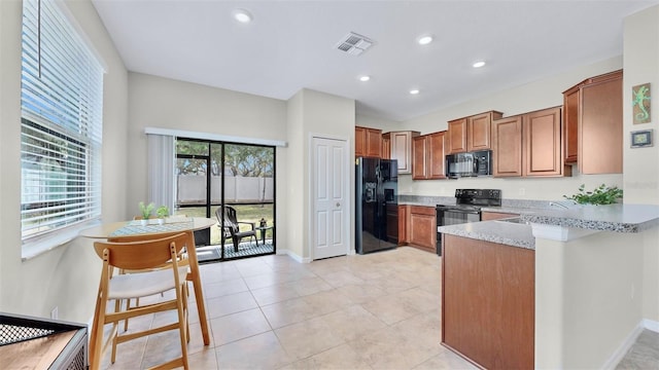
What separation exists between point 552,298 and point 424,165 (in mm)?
3991

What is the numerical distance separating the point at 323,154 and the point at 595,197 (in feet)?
10.7

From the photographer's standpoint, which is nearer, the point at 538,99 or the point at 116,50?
the point at 116,50

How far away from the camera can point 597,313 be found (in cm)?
157

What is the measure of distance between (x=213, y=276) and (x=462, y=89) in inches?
185

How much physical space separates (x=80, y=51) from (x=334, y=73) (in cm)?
257

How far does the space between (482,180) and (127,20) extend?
17.2 ft

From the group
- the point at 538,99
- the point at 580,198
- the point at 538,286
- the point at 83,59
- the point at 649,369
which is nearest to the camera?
the point at 538,286

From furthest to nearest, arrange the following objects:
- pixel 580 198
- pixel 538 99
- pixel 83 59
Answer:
pixel 538 99 → pixel 580 198 → pixel 83 59

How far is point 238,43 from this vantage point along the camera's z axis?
2758 mm

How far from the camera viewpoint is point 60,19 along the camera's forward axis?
172cm

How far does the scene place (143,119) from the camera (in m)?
3.50

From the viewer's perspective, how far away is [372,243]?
461 cm

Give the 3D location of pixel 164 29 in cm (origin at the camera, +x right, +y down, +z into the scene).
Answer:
(-165, -156, 252)

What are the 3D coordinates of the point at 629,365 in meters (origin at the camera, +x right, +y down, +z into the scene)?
(2.09, 1.26, 1.75)

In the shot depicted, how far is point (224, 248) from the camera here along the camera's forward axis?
428 cm

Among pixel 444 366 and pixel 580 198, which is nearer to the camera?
pixel 444 366

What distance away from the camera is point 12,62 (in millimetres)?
1231

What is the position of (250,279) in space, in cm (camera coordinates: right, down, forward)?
(-104, 125, 333)

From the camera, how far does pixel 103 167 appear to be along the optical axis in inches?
98.4

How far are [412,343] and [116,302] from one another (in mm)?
2269

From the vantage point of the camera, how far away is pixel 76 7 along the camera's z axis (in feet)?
6.31

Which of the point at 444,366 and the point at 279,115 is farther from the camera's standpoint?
the point at 279,115
